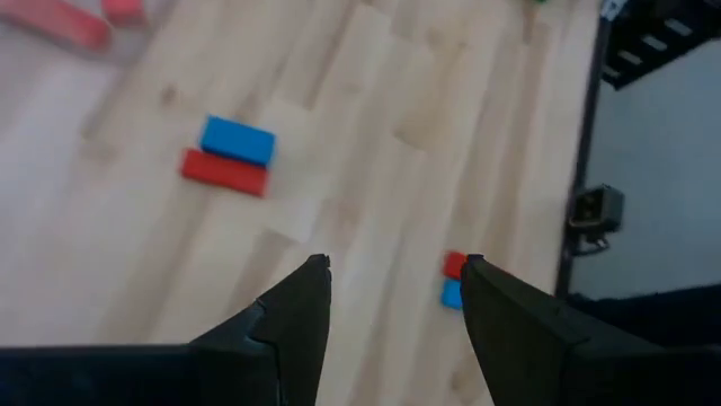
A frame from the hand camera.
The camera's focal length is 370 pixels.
Operator: In the horizontal range covered by the blue block at x=237, y=141 and the red bar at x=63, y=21, is the blue block at x=237, y=141 at the right or left end?
Robot: right
Operator: Is the red bar lost if only the right half of the frame is kept?
Robot: yes
Operator: Would a line sliding down from the top of the photo reach the red bar before the red block at x=219, y=170?
Robot: yes
Operator: If y counts upward from the bottom of the image, does min(y of the red block at x=219, y=170, y of the red bar) equal the y of the red block at x=219, y=170?
Robot: yes
Operator: Suppose the blue block at x=237, y=141 gets bumped leftward in the photo. Does that move it toward the centre?
Robot: no
